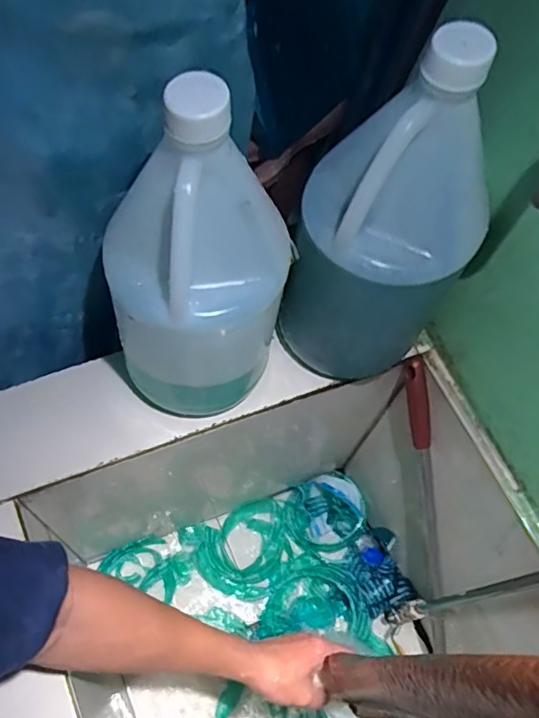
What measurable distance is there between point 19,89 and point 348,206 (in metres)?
0.249

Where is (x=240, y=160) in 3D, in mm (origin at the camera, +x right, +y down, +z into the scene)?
(-23, -121, 392)

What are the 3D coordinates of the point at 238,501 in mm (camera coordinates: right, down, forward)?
(-53, 245, 886)

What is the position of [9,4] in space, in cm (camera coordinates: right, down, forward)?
(-16.5, -21.2, 37.5)

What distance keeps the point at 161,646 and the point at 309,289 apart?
1.129 feet

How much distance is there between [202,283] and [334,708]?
67.9 centimetres

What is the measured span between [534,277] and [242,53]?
0.937ft

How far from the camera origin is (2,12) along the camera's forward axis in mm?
378

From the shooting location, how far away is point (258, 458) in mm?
887

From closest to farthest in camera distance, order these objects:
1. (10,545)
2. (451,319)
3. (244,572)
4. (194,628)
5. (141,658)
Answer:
(10,545) < (141,658) < (194,628) < (451,319) < (244,572)

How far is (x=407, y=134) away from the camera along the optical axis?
42.3 cm

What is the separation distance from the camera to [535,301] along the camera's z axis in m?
0.514

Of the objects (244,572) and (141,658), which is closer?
(141,658)

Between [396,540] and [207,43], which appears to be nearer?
[207,43]

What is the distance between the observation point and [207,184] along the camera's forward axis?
38.3 cm

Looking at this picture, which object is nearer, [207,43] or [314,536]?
[207,43]

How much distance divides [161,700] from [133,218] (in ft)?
2.216

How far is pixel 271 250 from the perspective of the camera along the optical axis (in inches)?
17.14

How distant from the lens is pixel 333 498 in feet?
2.875

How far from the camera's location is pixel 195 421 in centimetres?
56.8

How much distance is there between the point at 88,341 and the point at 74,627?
1.207 feet

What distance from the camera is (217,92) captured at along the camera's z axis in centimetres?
35.7

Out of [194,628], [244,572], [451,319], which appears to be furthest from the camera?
[244,572]
